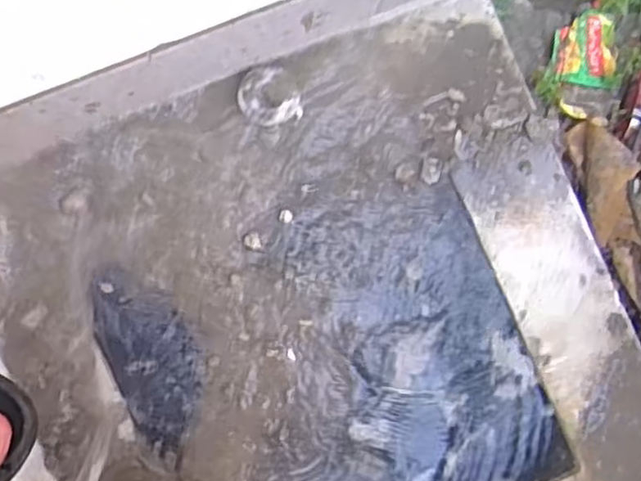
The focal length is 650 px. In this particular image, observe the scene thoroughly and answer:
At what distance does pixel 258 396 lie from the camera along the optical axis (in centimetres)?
55.9

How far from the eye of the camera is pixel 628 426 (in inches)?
23.65

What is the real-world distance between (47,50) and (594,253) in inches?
19.25

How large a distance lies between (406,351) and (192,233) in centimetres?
21.5

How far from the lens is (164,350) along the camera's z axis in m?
0.55

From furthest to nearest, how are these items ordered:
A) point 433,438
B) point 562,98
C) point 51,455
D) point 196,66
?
1. point 562,98
2. point 433,438
3. point 51,455
4. point 196,66

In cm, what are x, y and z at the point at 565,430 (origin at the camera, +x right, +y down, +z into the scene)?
(22.4, 17.4, 59.7)

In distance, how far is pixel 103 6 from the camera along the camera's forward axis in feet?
1.33

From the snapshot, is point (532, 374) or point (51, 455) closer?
point (51, 455)

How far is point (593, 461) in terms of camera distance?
1.953 feet

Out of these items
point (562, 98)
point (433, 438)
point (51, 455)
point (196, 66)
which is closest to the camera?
point (196, 66)

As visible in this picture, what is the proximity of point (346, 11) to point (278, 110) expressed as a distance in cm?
10.8

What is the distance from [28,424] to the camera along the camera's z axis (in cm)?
37.5

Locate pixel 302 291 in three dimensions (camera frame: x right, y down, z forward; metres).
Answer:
(-0.016, 0.045, 0.569)

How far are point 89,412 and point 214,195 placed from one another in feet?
0.69

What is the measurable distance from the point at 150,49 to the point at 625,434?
1.718ft

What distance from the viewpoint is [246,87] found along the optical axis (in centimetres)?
55.8

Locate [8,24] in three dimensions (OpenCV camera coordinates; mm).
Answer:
(-189, -131, 395)

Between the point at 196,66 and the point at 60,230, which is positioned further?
the point at 60,230

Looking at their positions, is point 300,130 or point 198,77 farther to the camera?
point 300,130

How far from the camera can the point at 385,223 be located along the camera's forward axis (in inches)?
22.83

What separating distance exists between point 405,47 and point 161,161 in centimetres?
24.3

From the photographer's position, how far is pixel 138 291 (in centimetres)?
55.4
